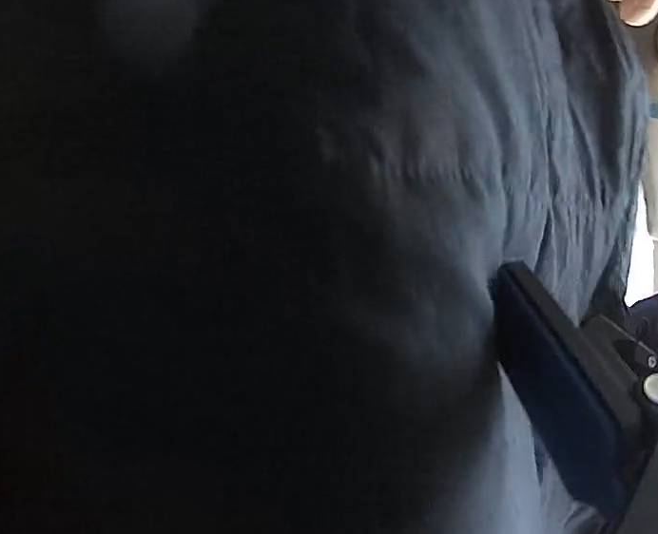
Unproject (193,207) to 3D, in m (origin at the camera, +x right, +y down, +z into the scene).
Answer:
(-0.017, -0.008, 0.074)

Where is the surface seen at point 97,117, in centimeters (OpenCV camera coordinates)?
(-3.2, -2.0, 7.3)

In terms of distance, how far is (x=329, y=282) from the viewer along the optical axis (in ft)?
0.253

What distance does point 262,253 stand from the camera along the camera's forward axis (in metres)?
0.075

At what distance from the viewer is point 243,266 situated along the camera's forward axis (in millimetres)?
75

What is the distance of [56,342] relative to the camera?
72 millimetres

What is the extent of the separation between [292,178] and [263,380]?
0.027 m

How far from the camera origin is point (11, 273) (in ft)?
0.243

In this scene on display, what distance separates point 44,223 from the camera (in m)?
0.073

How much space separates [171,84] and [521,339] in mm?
72

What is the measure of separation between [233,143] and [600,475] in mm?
74

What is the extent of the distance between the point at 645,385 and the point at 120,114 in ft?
0.289

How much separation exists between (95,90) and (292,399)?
0.049 metres

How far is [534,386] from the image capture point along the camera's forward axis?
3.82 inches

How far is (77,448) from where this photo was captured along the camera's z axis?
0.071m

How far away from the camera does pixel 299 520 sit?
2.77 inches

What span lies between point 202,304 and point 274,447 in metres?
0.021

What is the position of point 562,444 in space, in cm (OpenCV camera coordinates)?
(3.9, 3.2, 9.0)
